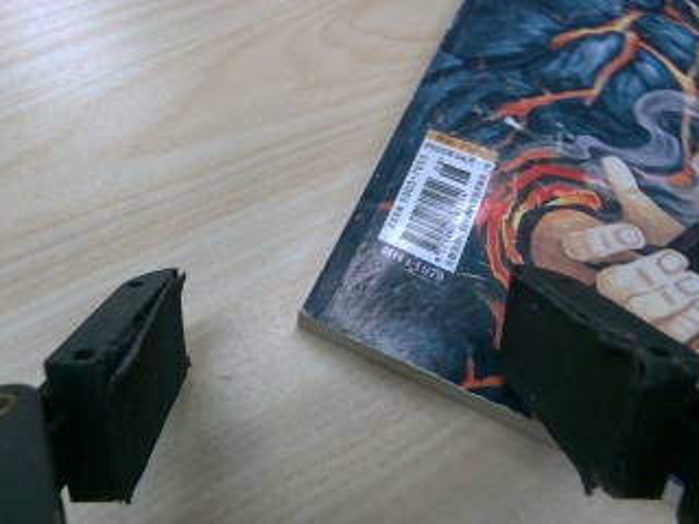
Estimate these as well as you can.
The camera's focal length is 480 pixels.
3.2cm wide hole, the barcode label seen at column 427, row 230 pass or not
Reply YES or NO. YES.
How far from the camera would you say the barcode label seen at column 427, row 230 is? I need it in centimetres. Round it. 10cm.
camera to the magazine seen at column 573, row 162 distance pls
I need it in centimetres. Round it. 12cm.
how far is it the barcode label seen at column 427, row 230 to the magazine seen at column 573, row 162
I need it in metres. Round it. 0.04m.
